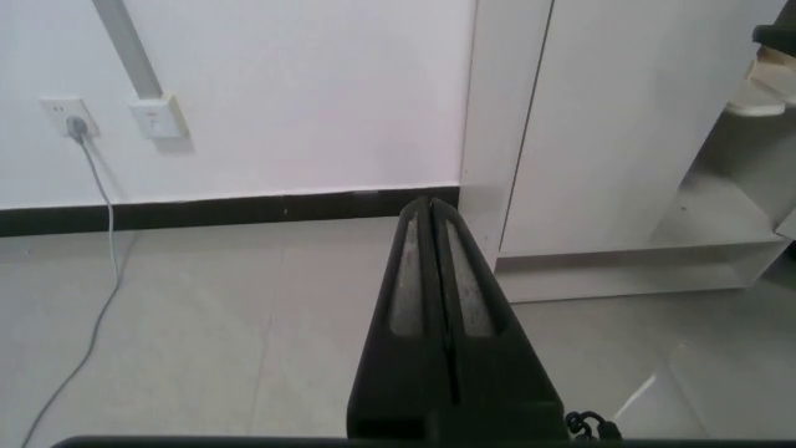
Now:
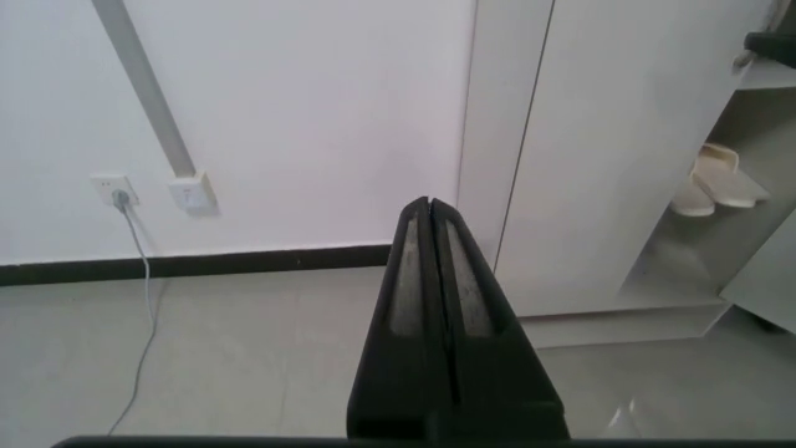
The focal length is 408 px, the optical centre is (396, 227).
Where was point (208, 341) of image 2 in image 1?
[179, 295]
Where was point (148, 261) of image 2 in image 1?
[113, 209]
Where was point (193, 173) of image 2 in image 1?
[159, 94]
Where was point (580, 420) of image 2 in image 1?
[614, 378]
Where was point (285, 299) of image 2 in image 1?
[269, 251]
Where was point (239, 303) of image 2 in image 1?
[217, 255]
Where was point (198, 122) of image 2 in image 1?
[162, 27]
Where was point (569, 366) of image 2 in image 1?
[597, 320]
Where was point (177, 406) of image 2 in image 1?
[138, 365]
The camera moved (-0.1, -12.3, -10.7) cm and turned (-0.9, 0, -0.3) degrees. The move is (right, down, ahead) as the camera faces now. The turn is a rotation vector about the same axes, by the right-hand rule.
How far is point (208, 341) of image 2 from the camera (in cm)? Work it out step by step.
In image 1: (179, 295)
Lens distortion: small
Without the rotation = (179, 295) rotated by (0.9, 0, 0.3) degrees = (179, 287)
Parallax in y = 287 - 341 = -54 px
Pixels from centre = 287 - 227 = 60 px
Depth = (focal length * move down - pixels from centre * move ahead) / parallax = (408 * (-12.3) - 60 * (-10.7)) / (-54) = (-5018.4 - (-642)) / (-54) = -4376.4 / (-54) = 81.0 cm
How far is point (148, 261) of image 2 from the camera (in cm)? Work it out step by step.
In image 1: (113, 209)
Lens distortion: small
Without the rotation = (113, 209) rotated by (0.9, 0, 0.3) degrees = (113, 201)
Parallax in y = 201 - 261 = -60 px
Pixels from centre = 201 - 227 = -26 px
Depth = (focal length * move down - pixels from centre * move ahead) / parallax = (408 * (-12.3) - (-26) * (-10.7)) / (-60) = (-5018.4 - 278.2) / (-60) = -5296.6 / (-60) = 88.3 cm
